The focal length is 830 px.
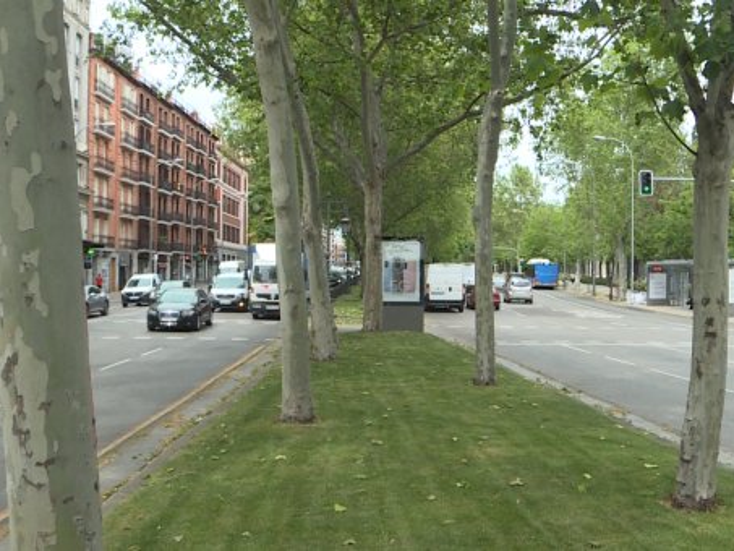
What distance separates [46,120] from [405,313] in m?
21.9

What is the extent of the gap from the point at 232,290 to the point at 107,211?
33.5m

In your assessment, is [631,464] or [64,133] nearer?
[64,133]

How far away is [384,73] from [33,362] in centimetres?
1907

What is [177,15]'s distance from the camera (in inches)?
706

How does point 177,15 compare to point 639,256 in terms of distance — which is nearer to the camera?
point 177,15

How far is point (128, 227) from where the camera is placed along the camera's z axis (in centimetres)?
7728

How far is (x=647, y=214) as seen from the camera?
204ft

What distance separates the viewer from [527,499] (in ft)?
20.4

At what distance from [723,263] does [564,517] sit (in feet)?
7.01

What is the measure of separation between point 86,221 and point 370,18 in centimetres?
5213

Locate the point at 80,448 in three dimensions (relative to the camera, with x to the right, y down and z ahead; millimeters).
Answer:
(-1011, 608, 2896)

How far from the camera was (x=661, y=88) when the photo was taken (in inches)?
254

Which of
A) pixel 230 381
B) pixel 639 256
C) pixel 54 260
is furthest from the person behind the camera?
pixel 639 256

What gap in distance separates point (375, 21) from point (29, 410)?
16.1 metres

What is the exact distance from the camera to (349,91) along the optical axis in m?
22.4

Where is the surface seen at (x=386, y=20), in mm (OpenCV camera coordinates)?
(401, -5282, 17120)

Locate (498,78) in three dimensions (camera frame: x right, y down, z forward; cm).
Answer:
(194, -292, 1228)

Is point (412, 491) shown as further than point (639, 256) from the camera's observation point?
No

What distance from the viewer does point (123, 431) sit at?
10.2 m

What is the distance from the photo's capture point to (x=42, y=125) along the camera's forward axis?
280cm

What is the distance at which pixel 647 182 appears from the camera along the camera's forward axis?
3344 cm

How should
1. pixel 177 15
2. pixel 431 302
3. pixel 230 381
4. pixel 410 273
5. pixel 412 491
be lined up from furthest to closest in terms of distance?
1. pixel 431 302
2. pixel 410 273
3. pixel 177 15
4. pixel 230 381
5. pixel 412 491
